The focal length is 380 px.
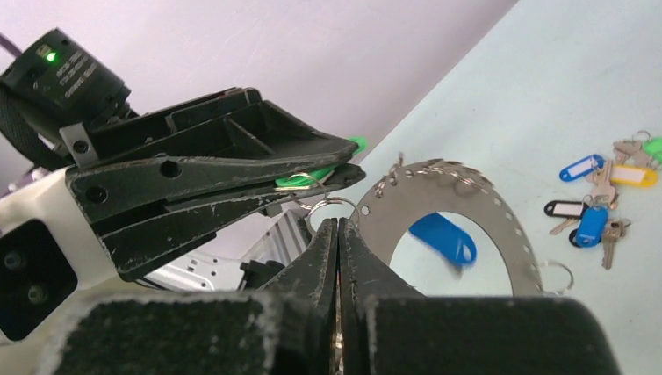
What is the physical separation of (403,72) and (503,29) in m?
0.205

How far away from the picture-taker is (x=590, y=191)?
1.363 feet

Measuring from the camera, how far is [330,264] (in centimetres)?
9.5

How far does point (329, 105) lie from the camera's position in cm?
77.8

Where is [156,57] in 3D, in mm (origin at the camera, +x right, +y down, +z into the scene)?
(-298, -223, 647)

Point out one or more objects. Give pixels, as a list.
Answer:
- blue tag (447, 239)

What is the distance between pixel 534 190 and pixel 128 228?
455 millimetres

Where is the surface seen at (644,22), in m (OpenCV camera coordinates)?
(0.427, -0.225, 0.496)

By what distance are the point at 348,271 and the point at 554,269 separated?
39.0 cm

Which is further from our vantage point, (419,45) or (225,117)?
(419,45)

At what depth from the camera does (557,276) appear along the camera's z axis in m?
0.390

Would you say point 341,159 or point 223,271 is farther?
point 223,271

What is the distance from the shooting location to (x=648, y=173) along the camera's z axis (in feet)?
1.246

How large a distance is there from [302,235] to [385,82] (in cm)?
36.4

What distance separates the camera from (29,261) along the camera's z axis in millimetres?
167

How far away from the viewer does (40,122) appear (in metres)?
0.219

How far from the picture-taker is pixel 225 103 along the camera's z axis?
0.198 meters

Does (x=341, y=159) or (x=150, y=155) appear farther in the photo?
(x=150, y=155)
